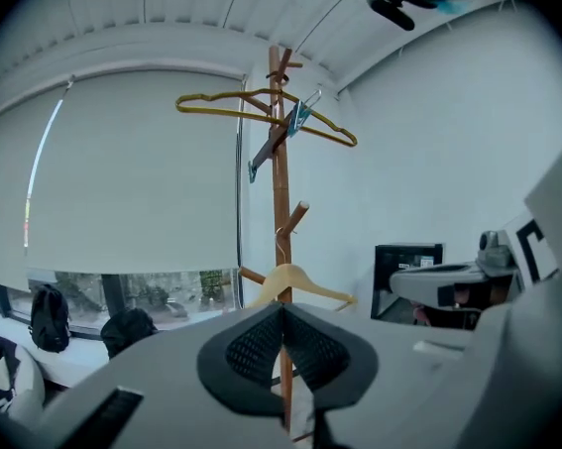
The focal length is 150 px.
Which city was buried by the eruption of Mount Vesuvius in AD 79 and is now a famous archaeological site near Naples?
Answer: The city was Pompeii.
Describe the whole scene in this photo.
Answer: A wooden coat rack with hangers on it stands in a pale room, seen past a dark gripper in the foreground. To the left is a large window with its blind mostly lowered and dark bags near the sill. To the right, a dark boxy object and some grey equipment are near a plain wall.
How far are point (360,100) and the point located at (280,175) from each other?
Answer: Around 175.8 centimetres.
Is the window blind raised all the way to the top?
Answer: No, it's mostly lowered.
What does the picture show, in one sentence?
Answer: It shows a gripper's view of a wooden coat rack holding a few hangers, beside a window with a pale blind.
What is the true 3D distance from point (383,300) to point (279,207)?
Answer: Around 93.6 centimetres.
